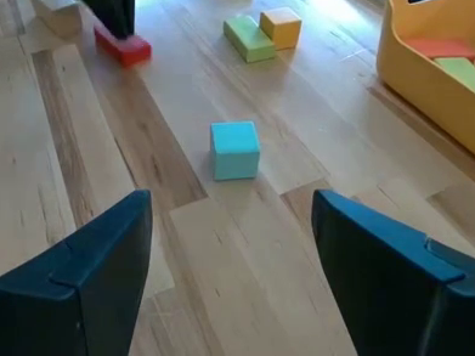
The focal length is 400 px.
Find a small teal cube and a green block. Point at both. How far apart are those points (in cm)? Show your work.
Small teal cube: pixel (233, 135), depth ≈ 26.7 cm
Green block: pixel (255, 46), depth ≈ 37.2 cm
Gap in the image plane ≈ 8.9 cm
Depth gap = 37.2 - 26.7 = 10.5 cm
Straight-line distance = √(gap in the image plane² + depth gap²) = √(8.9² + 10.5²) = 13.8 cm
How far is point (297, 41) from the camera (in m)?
0.391
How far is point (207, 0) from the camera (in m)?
0.468
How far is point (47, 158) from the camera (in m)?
0.290
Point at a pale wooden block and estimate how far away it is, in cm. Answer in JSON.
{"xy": [55, 7], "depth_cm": 39.4}
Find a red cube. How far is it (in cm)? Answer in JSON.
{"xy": [131, 50], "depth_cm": 36.6}
